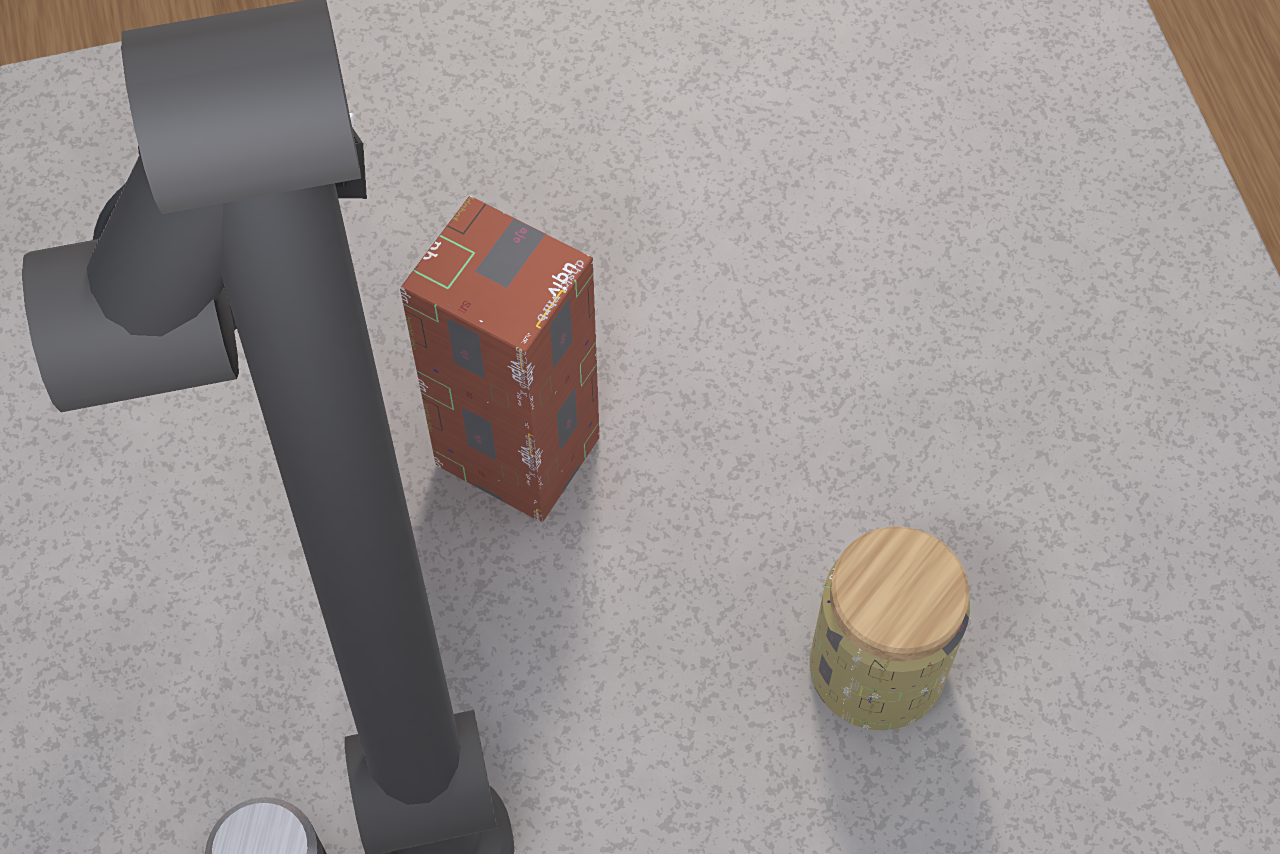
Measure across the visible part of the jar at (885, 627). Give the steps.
Real span ≈ 7.4 cm
Edge pixels: (819, 613), (960, 643)
Span in the image = √((960 − 819)² + (643 − 613)²) = 144 px
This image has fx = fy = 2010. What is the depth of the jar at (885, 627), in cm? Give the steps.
Depth = focal length × real span / span in the image = 2010 × 7.4 / 144 = 103.3 cm
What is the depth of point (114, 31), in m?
2.453
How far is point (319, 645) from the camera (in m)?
1.136
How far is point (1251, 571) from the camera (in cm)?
115.8
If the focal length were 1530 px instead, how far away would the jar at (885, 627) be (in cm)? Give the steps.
Depth = focal length × real span / span in the image = 1530 × 7.4 / 144 = 78.6 cm
